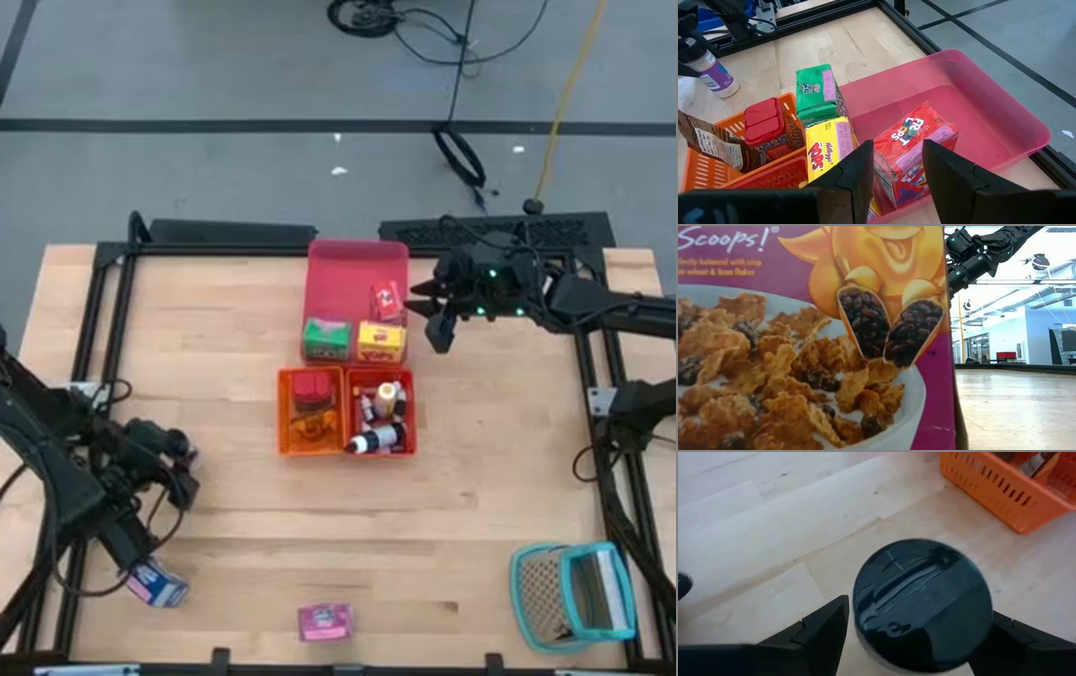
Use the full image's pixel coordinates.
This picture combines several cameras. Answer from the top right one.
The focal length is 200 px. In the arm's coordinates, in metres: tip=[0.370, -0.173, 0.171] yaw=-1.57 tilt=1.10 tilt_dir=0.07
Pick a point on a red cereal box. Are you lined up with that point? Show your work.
Red cereal box: pixel (914, 149)
Going straight down, the gripper lands at: (904, 207)
Error right in the image ≈ 0.011 m
Error up in the image ≈ 0.022 m
Image right, in the arm's axes = (cos(yaw), sin(yaw)) = (cos(-1.57), sin(-1.57)) = (0.001, -1.000)
Image up, in the arm's axes = (-sin(yaw), cos(yaw)) = (1.000, 0.001)
Move = error right × image right + error up × image up = 0.011 × (0.001, -1.000) + 0.022 × (1.000, 0.001) = (0.022, -0.011) m
New position = tip + move = (0.370, -0.173) + (0.022, -0.011) = (0.392, -0.184) m
Distance to move = √(0.022² + (-0.011)²) = 0.025 m
Lined up (within 0.02 m)? 0.025 ≥ 0.02, so no
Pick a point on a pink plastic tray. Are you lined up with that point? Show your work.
Pink plastic tray: pixel (1001, 118)
Going straight down, the gripper lands at: (904, 207)
Error right in the image ≈ 0.140 m
Error up in the image ≈ 0.118 m
Image right, in the arm's axes = (cos(yaw), sin(yaw)) = (cos(-1.57), sin(-1.57)) = (0.001, -1.000)
Image up, in the arm's axes = (-sin(yaw), cos(yaw)) = (1.000, 0.001)
Move = error right × image right + error up × image up = 0.140 × (0.001, -1.000) + 0.118 × (1.000, 0.001) = (0.118, -0.140) m
New position = tip + move = (0.370, -0.173) + (0.118, -0.140) = (0.488, -0.313) m
Distance to move = √(0.118² + (-0.140)²) = 0.183 m
Lined up (within 0.02 m)? 0.183 ≥ 0.02, so no
